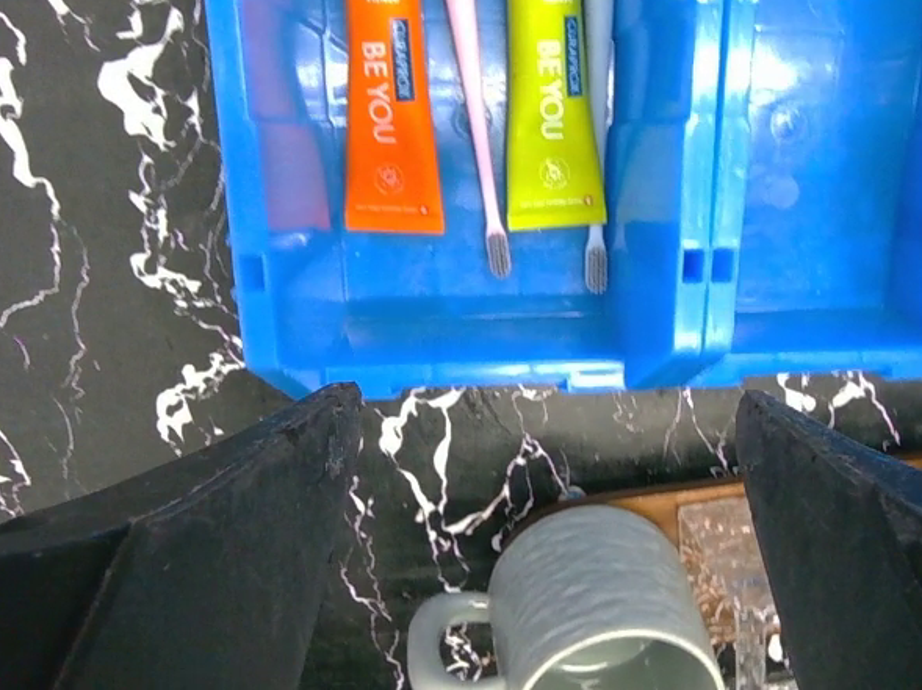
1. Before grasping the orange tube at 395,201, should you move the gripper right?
No
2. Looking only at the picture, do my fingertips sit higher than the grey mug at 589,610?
Yes.
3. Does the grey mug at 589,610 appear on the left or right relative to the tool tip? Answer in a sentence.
Measured against the claw, the grey mug at 589,610 lies right.
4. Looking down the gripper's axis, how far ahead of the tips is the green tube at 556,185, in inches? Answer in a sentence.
Depth-wise, along the approach, the green tube at 556,185 lies in front of the fingers by 6.4 in.
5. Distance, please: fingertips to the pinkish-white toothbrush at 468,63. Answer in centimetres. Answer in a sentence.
The pinkish-white toothbrush at 468,63 is located 19.7 cm from the end effector's fingertips.
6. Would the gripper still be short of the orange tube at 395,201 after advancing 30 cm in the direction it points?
No
